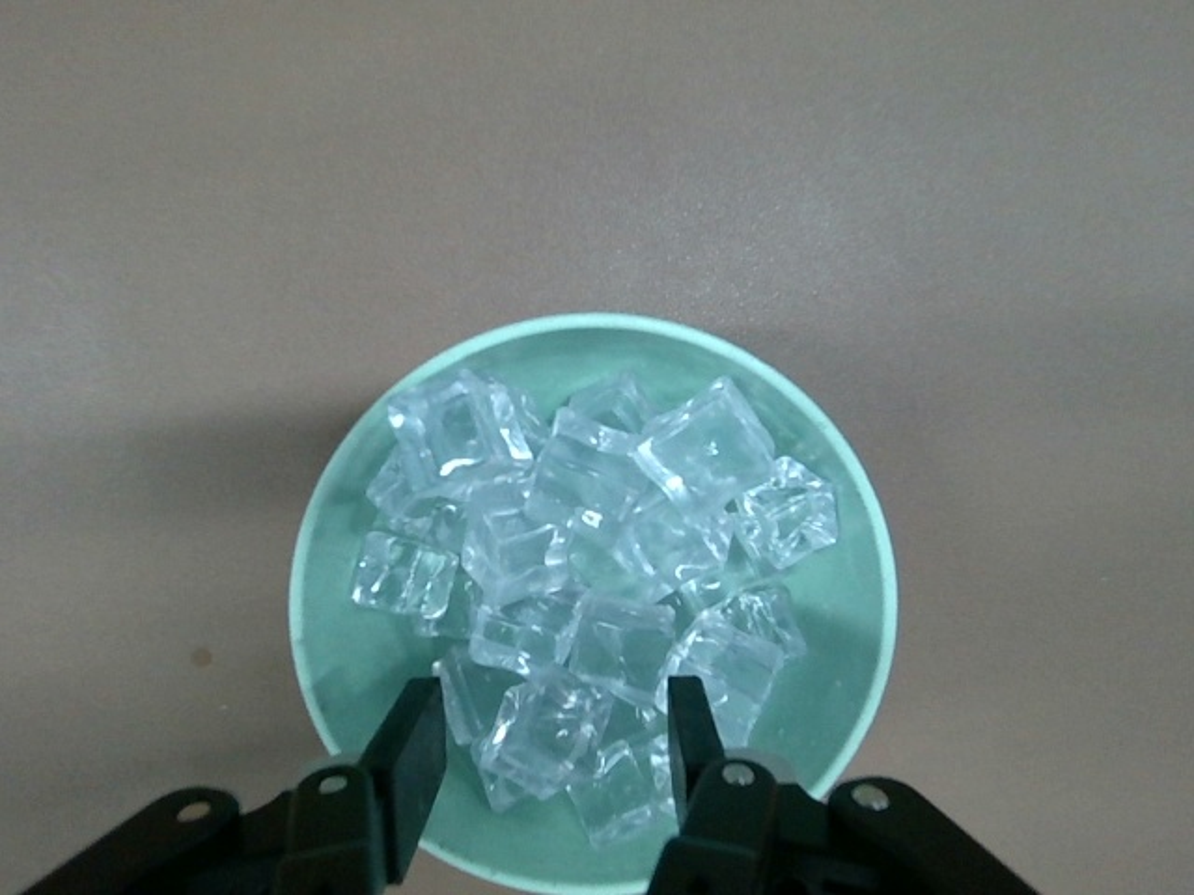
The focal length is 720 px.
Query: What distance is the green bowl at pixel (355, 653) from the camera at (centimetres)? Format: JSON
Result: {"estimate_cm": 17.3}
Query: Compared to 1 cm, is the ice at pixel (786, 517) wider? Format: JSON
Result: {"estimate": true}
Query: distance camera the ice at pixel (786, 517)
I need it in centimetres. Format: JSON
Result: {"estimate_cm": 17.0}
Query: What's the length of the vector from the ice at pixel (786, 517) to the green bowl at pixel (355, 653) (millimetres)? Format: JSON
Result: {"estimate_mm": 108}
